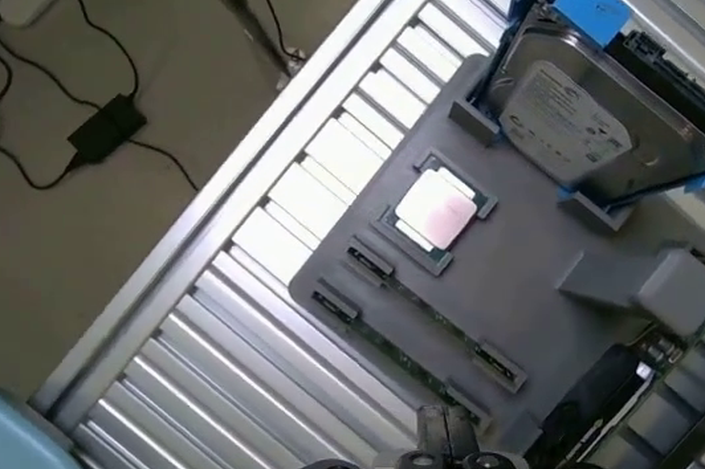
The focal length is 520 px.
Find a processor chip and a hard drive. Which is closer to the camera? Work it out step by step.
Processor chip: pixel (435, 211), depth ~ 33.5 cm
Hard drive: pixel (611, 121), depth ~ 23.0 cm
Compare the depths: 23.0 < 33.5
Answer: hard drive
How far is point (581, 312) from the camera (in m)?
0.350
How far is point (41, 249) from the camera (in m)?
1.206
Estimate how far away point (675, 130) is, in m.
0.205
